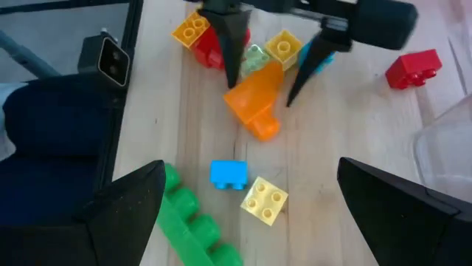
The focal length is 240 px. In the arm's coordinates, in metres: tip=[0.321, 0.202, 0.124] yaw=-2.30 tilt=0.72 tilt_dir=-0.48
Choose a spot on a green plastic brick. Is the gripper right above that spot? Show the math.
Green plastic brick: pixel (192, 233)
Spot straight below the gripper: (273, 193)
Error right in the image: about -0.069 m
Error up in the image: about -0.034 m
Image right, in the arm's axes = (cos(yaw), sin(yaw)) = (cos(-2.30), sin(-2.30)) = (-0.666, -0.746)
Image up, in the arm's axes = (-sin(yaw), cos(yaw)) = (0.746, -0.666)
Move = error right * image right + error up * image up = -0.069 * (-0.666, -0.746) + (-0.034) * (0.746, -0.666) = (0.021, 0.074) m
Goal = tip + move = (0.321, 0.202) + (0.021, 0.074) = (0.342, 0.276) m
Length of the move = sqrt(0.021^2 + 0.074^2) = 0.077 m
Lined up (within 0.02 m)? 0.077 >= 0.02, so no
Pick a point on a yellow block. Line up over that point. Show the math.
Yellow block: pixel (264, 199)
Spot straight below the gripper: (273, 193)
Error right in the image: about -0.008 m
Error up in the image: about -0.006 m
Image right, in the arm's axes = (cos(yaw), sin(yaw)) = (cos(-2.30), sin(-2.30)) = (-0.666, -0.746)
Image up, in the arm's axes = (-sin(yaw), cos(yaw)) = (0.746, -0.666)
Move = error right * image right + error up * image up = -0.008 * (-0.666, -0.746) + (-0.006) * (0.746, -0.666) = (0.001, 0.010) m
Goal = tip + move = (0.321, 0.202) + (0.001, 0.010) = (0.322, 0.212) m
Length of the move = sqrt(0.001^2 + 0.010^2) = 0.010 m
Lined up before moving (within 0.02 m)? 0.010 < 0.02, so yes
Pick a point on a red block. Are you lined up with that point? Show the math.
Red block: pixel (415, 66)
Spot straight below the gripper: (273, 193)
Error right in the image: about 0.135 m
Error up in the image: about 0.110 m
Image right, in the arm's axes = (cos(yaw), sin(yaw)) = (cos(-2.30), sin(-2.30)) = (-0.666, -0.746)
Image up, in the arm's axes = (-sin(yaw), cos(yaw)) = (0.746, -0.666)
Move = error right * image right + error up * image up = 0.135 * (-0.666, -0.746) + 0.110 * (0.746, -0.666) = (-0.008, -0.174) m
Goal = tip + move = (0.321, 0.202) + (-0.008, -0.174) = (0.313, 0.028) m
Length of the move = sqrt((-0.008)^2 + (-0.174)^2) = 0.174 m
Lined up (within 0.02 m)? 0.174 >= 0.02, so no
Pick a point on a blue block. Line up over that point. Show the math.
Blue block: pixel (228, 171)
Spot straight below the gripper: (273, 193)
Error right in the image: about -0.037 m
Error up in the image: about 0.018 m
Image right, in the arm's axes = (cos(yaw), sin(yaw)) = (cos(-2.30), sin(-2.30)) = (-0.666, -0.746)
Image up, in the arm's axes = (-sin(yaw), cos(yaw)) = (0.746, -0.666)
Move = error right * image right + error up * image up = -0.037 * (-0.666, -0.746) + 0.018 * (0.746, -0.666) = (0.038, 0.016) m
Goal = tip + move = (0.321, 0.202) + (0.038, 0.016) = (0.359, 0.218) m
Length of the move = sqrt(0.038^2 + 0.016^2) = 0.041 m
Lined up before moving (within 0.02 m)? 0.041 >= 0.02, so no
